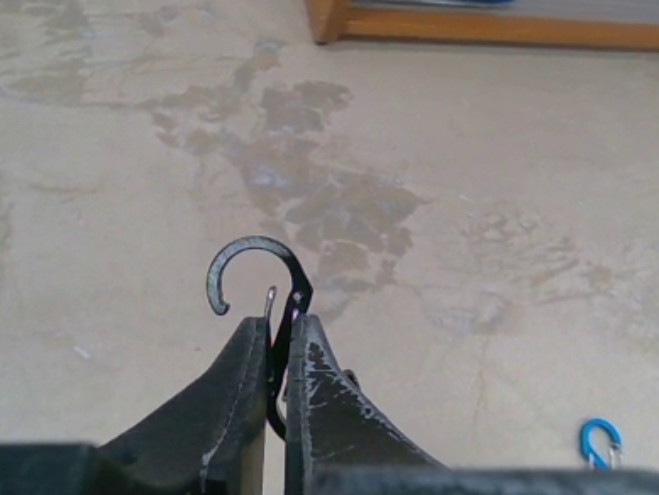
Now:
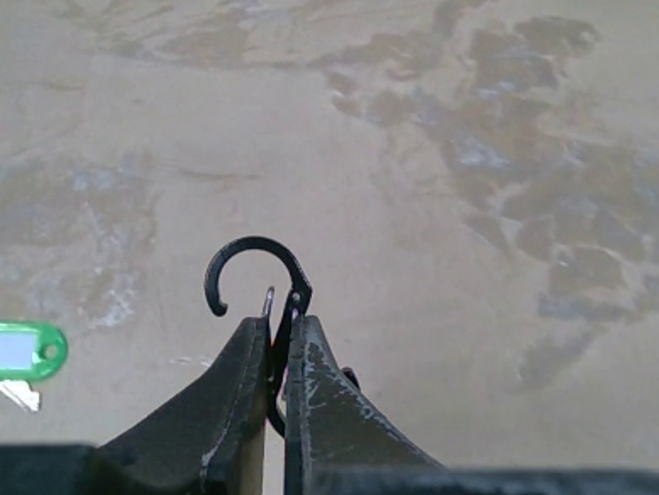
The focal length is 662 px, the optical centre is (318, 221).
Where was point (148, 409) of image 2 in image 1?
[9, 371]
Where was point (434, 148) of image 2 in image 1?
[236, 172]
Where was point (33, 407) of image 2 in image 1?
out of view
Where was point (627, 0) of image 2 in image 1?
[371, 73]
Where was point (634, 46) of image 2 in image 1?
[376, 105]
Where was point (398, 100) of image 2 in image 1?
[208, 136]
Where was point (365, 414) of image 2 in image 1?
on the gripper
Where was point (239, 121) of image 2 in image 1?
[80, 147]
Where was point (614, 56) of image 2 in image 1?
[362, 112]
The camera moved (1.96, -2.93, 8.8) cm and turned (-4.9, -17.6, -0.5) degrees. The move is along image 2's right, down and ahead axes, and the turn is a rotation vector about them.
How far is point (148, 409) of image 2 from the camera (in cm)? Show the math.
Match in image 1: (9, 371)
Lens distortion: small
With the camera's turn undone = (9, 371) rotated by (4.9, 17.6, 0.5) degrees = (234, 300)
Disparity in y = 300 - 409 = -109 px
Pixels from centre = 300 - 221 = 79 px
Depth = (focal length * move down - pixels from centre * move ahead) / disparity = (662 * (-2.93) - 79 * 8.8) / (-109) = (-1939.66 - 695.2) / (-109) = -2634.86 / (-109) = 24.2 cm
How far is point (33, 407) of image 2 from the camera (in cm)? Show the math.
Match in image 1: out of view, so can't triangulate
Depth by eye ~ 24.5 cm
